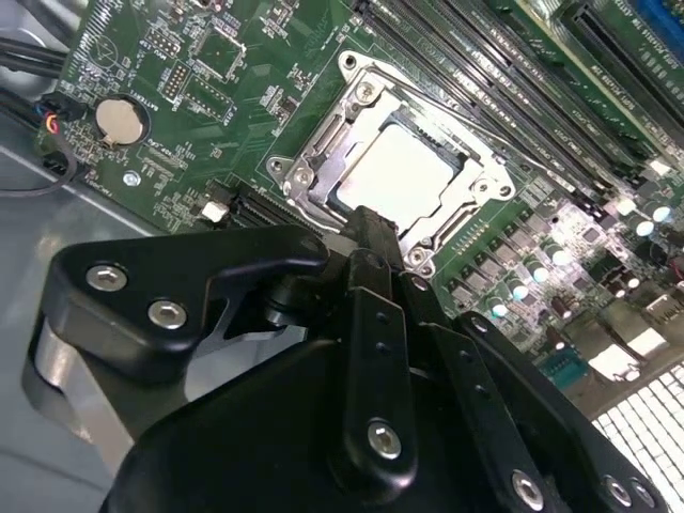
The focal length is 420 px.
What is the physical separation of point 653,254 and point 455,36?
0.147 meters

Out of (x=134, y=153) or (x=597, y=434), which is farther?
(x=134, y=153)

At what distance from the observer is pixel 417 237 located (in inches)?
8.35

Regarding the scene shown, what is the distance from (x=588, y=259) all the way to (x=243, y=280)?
0.204m

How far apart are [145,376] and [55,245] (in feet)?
0.448

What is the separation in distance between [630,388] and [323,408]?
0.223 meters

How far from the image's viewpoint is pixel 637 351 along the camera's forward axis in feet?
0.718

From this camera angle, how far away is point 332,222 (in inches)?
8.45

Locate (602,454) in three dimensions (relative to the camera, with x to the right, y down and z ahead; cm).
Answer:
(5.3, 4.0, 8.4)

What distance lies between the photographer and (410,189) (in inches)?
7.81

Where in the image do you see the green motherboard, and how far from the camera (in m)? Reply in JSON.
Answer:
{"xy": [247, 96], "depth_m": 0.187}

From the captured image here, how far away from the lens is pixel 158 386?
70 mm

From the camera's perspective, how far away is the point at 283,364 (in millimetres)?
77

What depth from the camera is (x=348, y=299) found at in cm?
9.8

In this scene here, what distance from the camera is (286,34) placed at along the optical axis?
0.174 metres

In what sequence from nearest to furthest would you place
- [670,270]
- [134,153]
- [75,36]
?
[75,36] < [134,153] < [670,270]

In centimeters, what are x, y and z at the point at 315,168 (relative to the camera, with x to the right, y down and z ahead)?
(-1.1, -4.0, 19.6)

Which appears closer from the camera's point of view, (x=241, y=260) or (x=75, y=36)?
(x=241, y=260)
